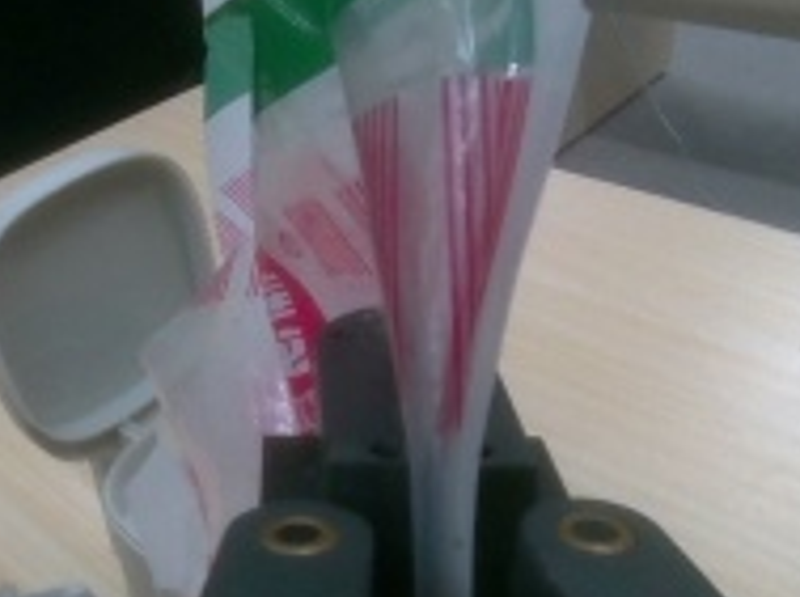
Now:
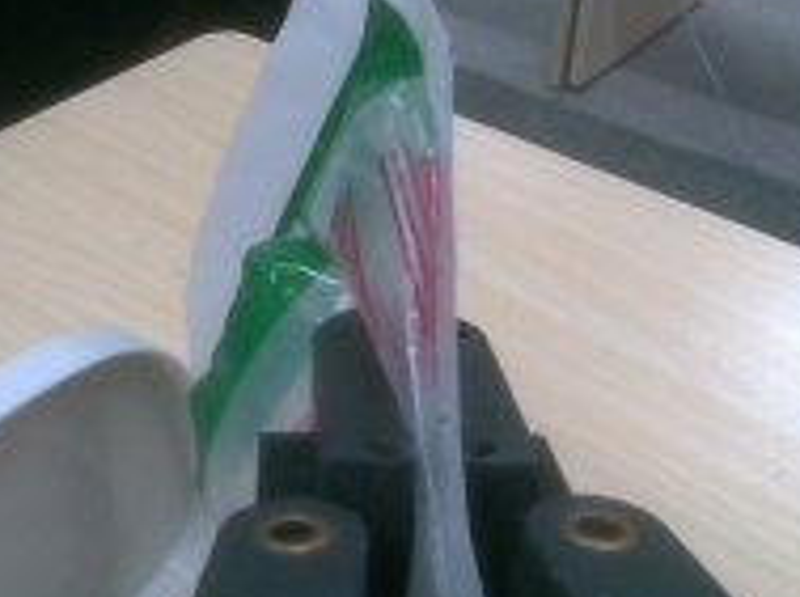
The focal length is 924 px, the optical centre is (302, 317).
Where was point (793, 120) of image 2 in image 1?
[756, 172]
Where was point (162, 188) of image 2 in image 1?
hidden
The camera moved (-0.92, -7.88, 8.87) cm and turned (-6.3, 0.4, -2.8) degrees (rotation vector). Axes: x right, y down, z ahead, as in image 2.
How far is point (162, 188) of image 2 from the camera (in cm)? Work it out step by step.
Same point in image 1: hidden, so can't triangulate
Estimated depth ~ 51.1 cm
